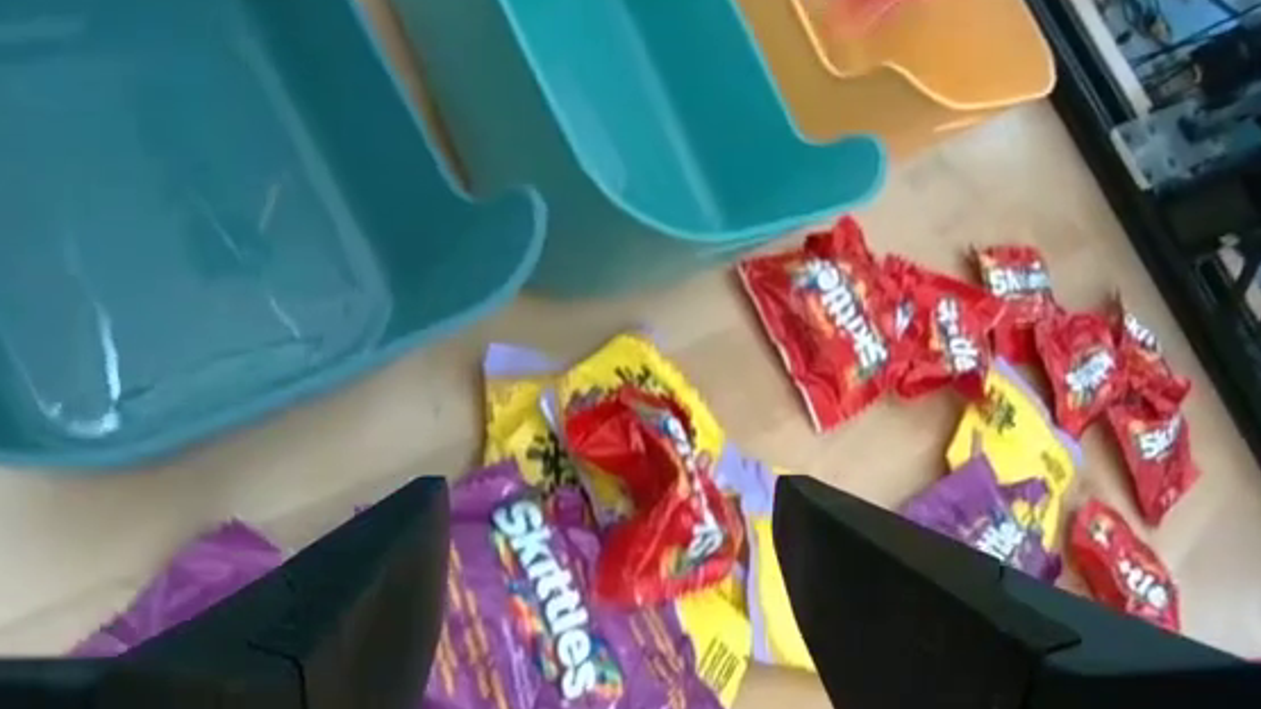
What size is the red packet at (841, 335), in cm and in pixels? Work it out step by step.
Real size ≈ 7.5 cm
Edges: (797, 249), (874, 398)
Apparent size = √((874 - 797)² + (398 - 249)²) = 168 px
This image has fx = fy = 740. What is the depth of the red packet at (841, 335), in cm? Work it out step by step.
Distance from the camera = focal length × real size / apparent size = 740 × 7.5 / 168 = 33.0 cm
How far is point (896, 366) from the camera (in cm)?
34.5
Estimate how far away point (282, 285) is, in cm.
22.7
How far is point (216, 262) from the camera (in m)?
0.22
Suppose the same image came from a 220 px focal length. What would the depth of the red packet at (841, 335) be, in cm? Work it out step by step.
Distance from the camera = focal length × real size / apparent size = 220 × 7.5 / 168 = 9.8 cm
